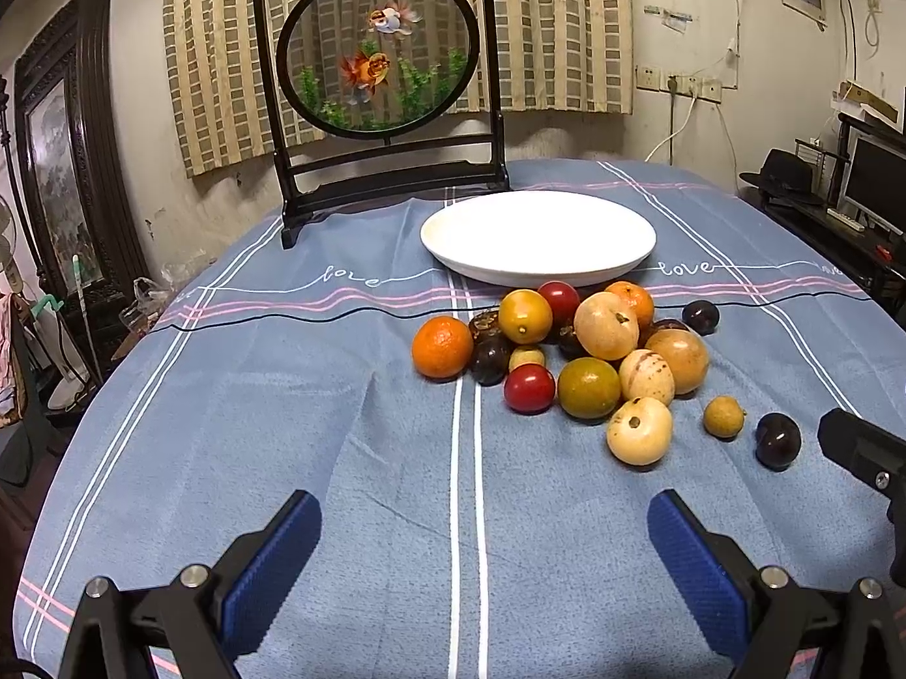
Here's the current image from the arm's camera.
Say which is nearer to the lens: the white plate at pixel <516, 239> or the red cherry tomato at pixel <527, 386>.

The red cherry tomato.

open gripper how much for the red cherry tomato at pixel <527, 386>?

0.032 meters.

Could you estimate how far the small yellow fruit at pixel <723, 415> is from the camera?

0.212 meters.

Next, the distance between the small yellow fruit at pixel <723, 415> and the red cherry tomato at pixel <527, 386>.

0.124 meters.

